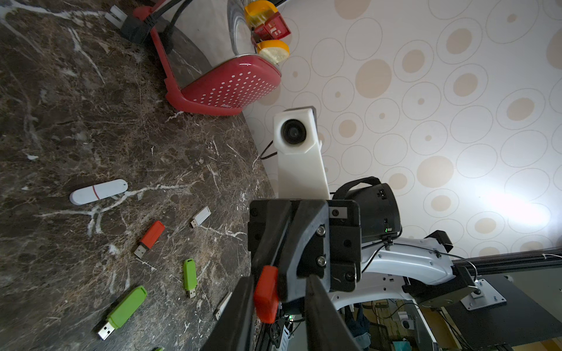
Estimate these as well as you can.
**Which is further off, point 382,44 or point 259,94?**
point 382,44

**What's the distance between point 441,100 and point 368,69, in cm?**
roughly 23.6 cm

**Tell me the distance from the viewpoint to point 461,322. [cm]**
roughly 67.6 cm

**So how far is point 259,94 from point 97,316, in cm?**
roughly 47.5 cm

